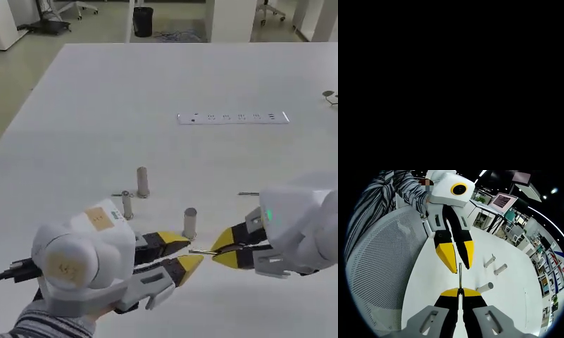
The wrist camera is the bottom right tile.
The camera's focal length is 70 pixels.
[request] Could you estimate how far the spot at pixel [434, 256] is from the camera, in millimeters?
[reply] Approx. 251mm.
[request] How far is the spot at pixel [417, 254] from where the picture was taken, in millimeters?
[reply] Approx. 255mm.
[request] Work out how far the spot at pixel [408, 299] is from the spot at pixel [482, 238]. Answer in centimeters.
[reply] Approx. 47.1cm.
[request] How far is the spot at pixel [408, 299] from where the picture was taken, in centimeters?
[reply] Approx. 13.8cm.
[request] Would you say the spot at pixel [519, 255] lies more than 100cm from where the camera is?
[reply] Nope.
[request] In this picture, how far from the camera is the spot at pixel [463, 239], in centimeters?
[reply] Approx. 12.4cm.
